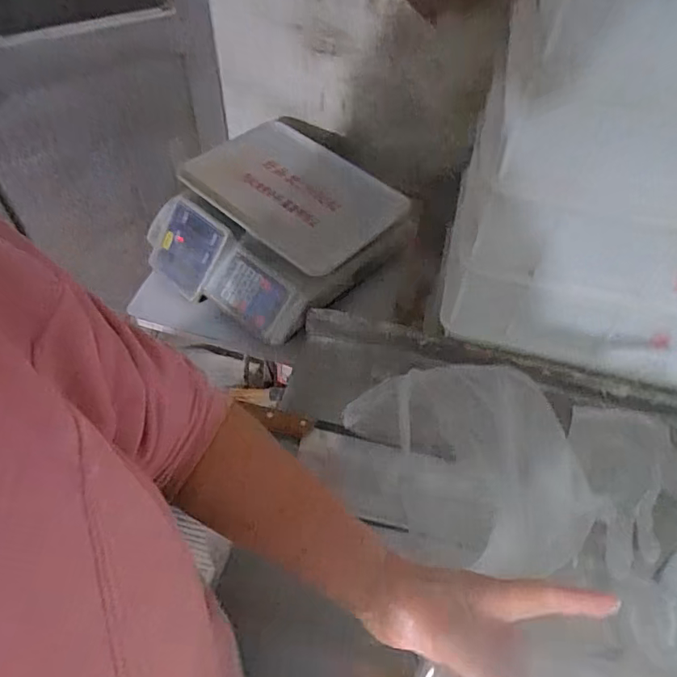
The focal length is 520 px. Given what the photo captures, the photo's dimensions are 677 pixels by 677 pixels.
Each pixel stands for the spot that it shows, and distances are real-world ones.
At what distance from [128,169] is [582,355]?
0.96 meters

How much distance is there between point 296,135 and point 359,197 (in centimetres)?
20.1

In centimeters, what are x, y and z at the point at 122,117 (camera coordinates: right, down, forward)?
(-45.0, -46.0, 108.5)

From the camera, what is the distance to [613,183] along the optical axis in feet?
1.67

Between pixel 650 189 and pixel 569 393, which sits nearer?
pixel 650 189

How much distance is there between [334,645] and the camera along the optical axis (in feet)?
2.13

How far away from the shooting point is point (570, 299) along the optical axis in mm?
624

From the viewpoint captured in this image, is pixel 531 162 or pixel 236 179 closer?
pixel 531 162

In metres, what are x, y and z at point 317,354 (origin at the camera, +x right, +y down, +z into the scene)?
(-0.032, 0.024, 0.787)

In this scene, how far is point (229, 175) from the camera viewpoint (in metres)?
0.85

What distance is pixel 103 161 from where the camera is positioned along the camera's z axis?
1084 mm

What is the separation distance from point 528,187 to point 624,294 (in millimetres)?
181

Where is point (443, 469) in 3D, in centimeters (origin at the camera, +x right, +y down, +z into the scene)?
(12.8, 16.0, 63.5)

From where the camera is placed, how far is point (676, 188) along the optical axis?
49.0 cm

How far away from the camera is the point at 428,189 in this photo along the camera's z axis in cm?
103.0

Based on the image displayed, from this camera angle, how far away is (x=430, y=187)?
1.02 meters

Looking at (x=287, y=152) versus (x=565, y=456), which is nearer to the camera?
(x=565, y=456)

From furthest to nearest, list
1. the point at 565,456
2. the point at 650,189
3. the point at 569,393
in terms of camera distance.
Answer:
the point at 569,393, the point at 565,456, the point at 650,189

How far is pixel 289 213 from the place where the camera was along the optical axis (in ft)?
2.71

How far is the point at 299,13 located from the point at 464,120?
1.035 feet

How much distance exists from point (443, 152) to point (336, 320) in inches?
16.41

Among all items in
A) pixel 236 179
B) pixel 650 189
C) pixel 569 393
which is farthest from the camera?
pixel 236 179

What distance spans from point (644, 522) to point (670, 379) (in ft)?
0.63
